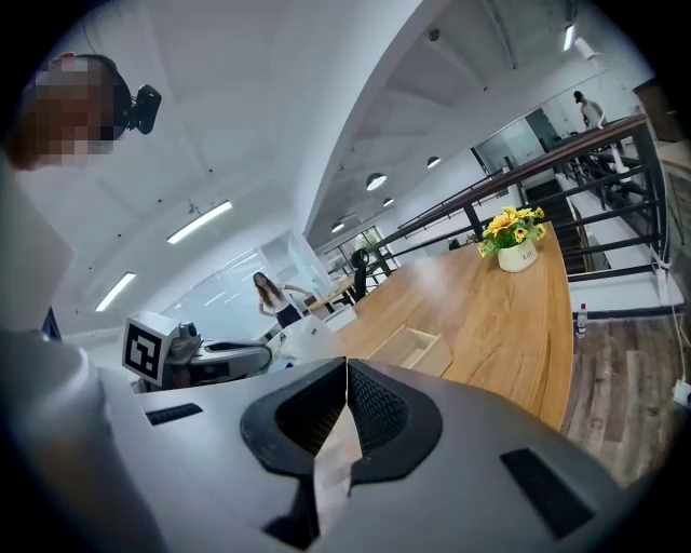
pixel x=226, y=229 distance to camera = 2.90 metres
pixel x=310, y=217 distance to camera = 3.03 metres
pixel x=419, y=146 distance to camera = 4.50 metres
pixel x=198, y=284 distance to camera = 2.65 metres
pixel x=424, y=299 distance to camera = 0.58 metres
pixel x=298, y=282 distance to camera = 3.73 metres
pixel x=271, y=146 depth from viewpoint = 2.31 metres
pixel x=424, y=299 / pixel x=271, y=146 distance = 3.42 metres
